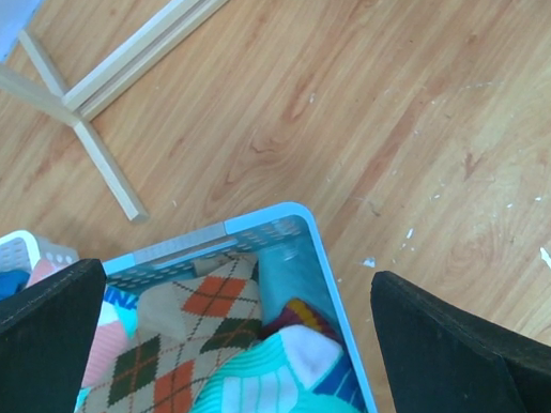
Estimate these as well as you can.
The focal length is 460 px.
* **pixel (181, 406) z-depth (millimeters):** 316
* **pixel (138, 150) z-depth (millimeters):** 468
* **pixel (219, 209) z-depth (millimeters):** 437
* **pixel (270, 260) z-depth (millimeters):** 412
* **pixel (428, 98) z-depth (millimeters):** 414
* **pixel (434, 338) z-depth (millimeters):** 103
